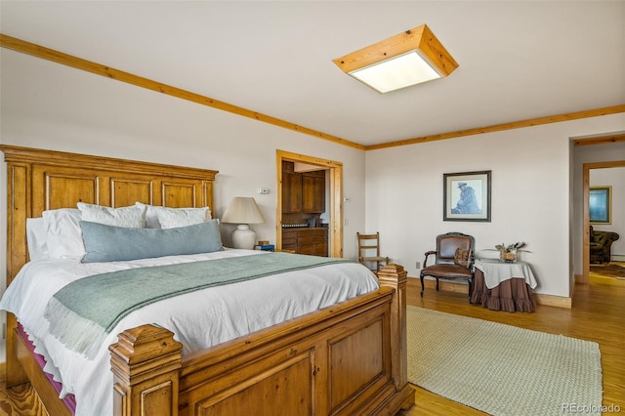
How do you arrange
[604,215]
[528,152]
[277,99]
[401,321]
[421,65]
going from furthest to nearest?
[604,215] > [528,152] > [277,99] > [421,65] > [401,321]

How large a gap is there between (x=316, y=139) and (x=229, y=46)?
2.77 metres

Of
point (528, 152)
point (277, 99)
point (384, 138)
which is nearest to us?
point (277, 99)

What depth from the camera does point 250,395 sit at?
1228mm

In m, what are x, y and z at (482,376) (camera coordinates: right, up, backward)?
(1.31, -1.30, -2.49)

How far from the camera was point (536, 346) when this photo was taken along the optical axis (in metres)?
3.02

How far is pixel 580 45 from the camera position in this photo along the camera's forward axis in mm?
2547

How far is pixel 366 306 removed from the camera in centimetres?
185

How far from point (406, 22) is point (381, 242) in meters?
4.35

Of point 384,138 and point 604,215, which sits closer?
point 384,138

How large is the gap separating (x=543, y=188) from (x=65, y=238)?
5427 mm

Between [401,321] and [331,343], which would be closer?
[331,343]

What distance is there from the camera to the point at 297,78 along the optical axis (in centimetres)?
318

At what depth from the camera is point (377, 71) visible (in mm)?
2768

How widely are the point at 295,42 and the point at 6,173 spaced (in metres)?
2.38

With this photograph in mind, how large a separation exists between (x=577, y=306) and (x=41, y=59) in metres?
6.48

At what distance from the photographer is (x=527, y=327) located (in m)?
3.54

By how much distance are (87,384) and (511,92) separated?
4.23m

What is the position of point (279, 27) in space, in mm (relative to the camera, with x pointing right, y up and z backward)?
(-236, 1299, -2328)

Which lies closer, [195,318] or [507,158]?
[195,318]

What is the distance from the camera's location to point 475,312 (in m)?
4.12

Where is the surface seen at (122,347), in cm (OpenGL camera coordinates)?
(-51, -37, -87)

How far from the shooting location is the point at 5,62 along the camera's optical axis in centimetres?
244
